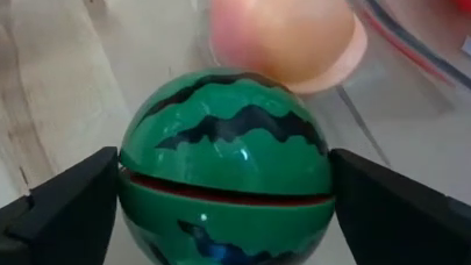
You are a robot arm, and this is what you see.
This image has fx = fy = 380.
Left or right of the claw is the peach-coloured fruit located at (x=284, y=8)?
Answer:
right
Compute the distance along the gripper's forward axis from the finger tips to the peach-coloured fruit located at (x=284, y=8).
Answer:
25mm
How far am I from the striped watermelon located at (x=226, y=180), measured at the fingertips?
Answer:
22mm
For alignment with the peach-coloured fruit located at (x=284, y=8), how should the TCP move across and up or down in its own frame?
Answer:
20mm right, 41mm up
